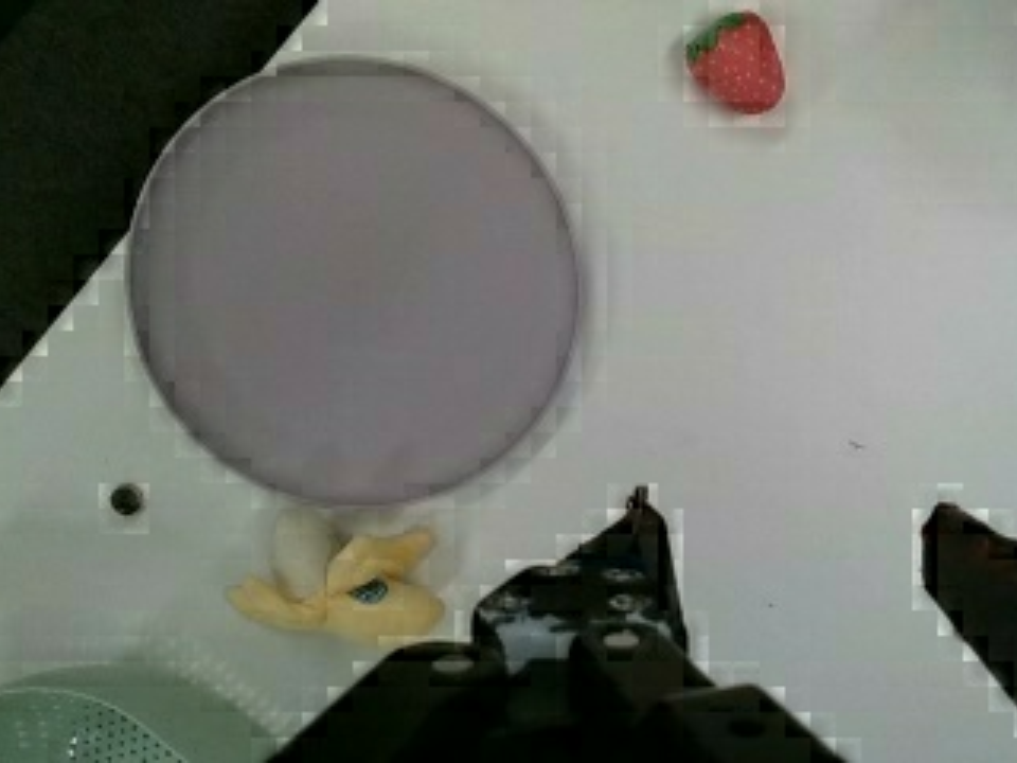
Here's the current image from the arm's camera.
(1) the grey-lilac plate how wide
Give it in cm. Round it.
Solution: 22 centimeters
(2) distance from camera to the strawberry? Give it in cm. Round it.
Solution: 50 centimeters
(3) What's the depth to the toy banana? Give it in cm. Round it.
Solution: 50 centimeters
